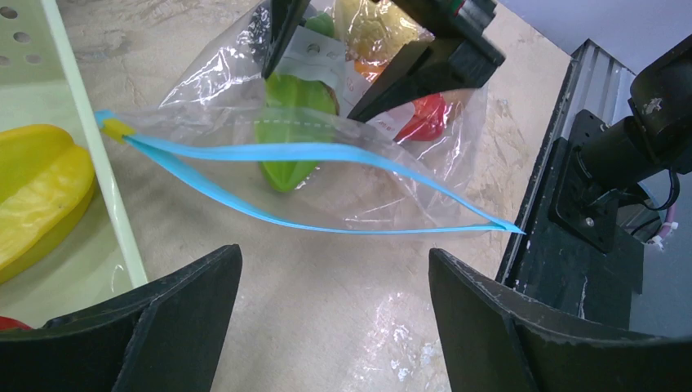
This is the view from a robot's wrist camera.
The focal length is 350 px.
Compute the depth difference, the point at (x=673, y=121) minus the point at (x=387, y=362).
5.3 cm
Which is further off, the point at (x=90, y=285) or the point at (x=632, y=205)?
the point at (x=632, y=205)
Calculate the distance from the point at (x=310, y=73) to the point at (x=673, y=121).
29.7 cm
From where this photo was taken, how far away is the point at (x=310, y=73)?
24.8 cm
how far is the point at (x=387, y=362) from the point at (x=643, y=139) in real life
31.2 cm
